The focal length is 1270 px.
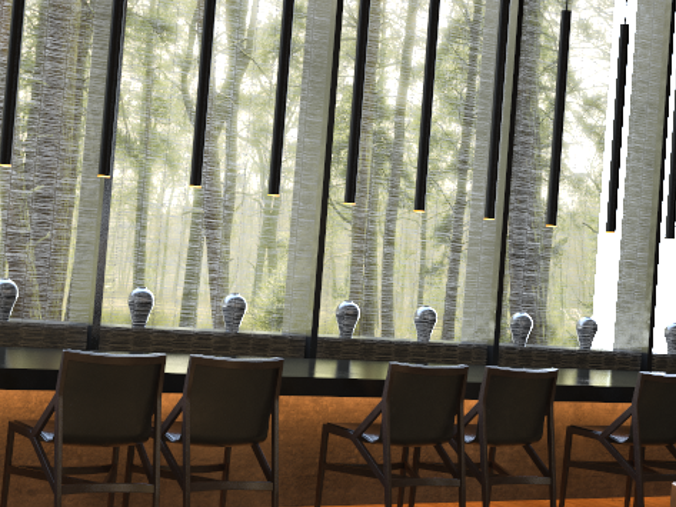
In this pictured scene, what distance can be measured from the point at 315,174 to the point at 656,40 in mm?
3232

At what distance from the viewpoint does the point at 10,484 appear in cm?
564

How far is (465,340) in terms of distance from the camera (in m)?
9.08

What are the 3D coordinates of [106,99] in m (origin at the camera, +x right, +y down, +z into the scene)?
(-1.09, -0.73, 5.88)

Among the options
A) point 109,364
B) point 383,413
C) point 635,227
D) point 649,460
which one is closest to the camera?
point 109,364

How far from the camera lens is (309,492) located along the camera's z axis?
6.57 meters

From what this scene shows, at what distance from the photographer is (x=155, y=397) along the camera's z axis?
17.1 ft

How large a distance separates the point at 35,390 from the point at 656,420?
3.29 meters

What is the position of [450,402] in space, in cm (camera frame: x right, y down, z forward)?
(53, 70, 611)

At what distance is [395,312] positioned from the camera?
843cm

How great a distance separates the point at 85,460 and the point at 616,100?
12.9 feet

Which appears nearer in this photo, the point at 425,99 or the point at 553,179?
the point at 425,99

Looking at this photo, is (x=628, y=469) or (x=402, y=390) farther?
(x=628, y=469)

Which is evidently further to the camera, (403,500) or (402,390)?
(403,500)

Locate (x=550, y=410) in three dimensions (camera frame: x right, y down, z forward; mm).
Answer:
(1046, 777, 6448)

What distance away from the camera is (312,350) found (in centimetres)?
800

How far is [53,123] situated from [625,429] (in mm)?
3631

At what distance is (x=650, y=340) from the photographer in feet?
31.9

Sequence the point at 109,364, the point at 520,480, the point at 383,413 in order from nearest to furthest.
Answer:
the point at 109,364, the point at 383,413, the point at 520,480

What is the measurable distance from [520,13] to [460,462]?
154 inches

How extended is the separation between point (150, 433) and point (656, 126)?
18.4 ft

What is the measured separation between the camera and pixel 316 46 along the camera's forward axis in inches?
315

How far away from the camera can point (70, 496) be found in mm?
5810
